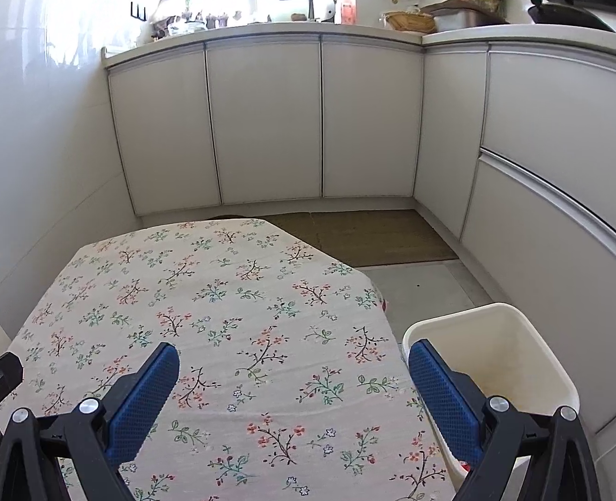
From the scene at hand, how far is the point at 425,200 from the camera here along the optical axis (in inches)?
42.19

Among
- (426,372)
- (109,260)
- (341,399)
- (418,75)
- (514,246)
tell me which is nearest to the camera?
(426,372)

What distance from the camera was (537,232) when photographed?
507mm

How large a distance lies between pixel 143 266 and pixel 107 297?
8.7 centimetres

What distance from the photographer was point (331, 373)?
0.941ft

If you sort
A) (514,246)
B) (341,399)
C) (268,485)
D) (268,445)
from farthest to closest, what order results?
(514,246), (341,399), (268,445), (268,485)

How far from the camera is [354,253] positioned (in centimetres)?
95.6

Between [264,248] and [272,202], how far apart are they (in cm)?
67.6

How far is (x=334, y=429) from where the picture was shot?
0.761 feet

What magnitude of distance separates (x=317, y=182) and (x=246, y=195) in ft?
0.937

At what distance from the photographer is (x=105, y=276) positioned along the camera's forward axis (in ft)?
1.373

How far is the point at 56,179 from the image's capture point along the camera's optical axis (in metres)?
0.552

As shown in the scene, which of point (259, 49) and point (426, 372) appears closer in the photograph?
point (426, 372)

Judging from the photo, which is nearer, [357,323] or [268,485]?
[268,485]

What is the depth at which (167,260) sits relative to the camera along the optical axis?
45.6 cm

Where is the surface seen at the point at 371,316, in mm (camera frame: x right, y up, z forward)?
(83, -85, 360)

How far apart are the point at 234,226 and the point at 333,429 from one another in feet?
1.396

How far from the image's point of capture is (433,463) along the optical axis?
7.45 inches

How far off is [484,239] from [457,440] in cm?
81.5

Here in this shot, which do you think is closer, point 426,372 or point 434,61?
point 426,372

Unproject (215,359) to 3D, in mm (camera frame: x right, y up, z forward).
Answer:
(-106, -125, 300)

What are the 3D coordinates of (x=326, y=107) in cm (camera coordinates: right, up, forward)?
(7.0, 51.5, 94.4)

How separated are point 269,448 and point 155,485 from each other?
0.391ft
